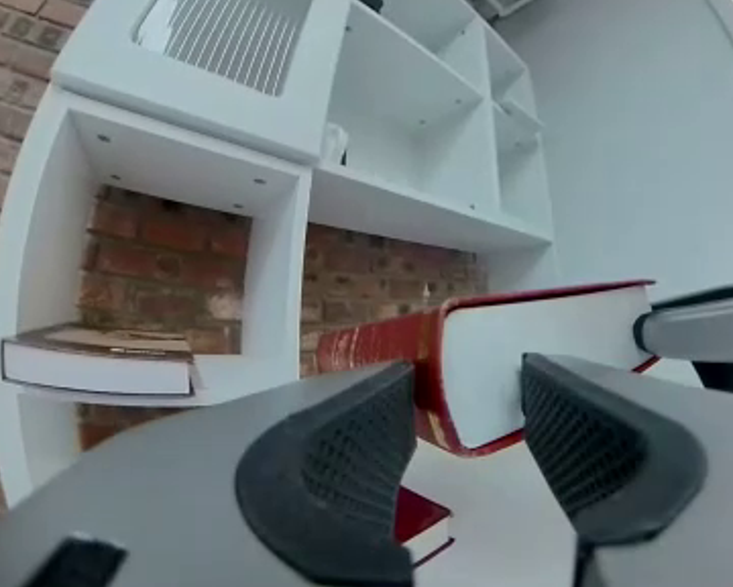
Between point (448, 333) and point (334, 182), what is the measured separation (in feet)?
1.14

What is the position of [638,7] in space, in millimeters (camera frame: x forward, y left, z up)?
(549, -1020, 1137)

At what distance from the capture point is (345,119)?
0.65 m

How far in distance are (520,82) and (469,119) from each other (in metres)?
0.41

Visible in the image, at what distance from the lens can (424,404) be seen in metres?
0.12

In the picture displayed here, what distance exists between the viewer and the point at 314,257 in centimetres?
69.8

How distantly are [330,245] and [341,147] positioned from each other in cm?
29.3

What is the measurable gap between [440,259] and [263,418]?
860 millimetres

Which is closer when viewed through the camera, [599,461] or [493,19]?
[599,461]

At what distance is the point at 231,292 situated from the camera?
60.7 centimetres

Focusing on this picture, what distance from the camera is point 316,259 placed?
2.295ft

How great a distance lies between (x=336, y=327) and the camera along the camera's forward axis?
2.377 ft

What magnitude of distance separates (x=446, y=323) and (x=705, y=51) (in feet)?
4.50

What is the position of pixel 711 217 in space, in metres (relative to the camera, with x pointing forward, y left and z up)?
(0.494, -0.958, 0.163)

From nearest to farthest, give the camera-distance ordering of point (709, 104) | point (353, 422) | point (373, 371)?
point (353, 422) < point (373, 371) < point (709, 104)

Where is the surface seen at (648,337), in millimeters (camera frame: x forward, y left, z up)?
(125, -149, -34)

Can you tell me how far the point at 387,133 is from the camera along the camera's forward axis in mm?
719

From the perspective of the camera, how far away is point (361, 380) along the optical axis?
0.374 ft

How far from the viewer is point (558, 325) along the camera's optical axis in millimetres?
122

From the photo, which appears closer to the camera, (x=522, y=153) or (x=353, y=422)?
(x=353, y=422)

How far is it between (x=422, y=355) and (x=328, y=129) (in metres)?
0.42

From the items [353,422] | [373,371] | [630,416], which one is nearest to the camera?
[630,416]

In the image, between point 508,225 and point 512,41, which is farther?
point 512,41
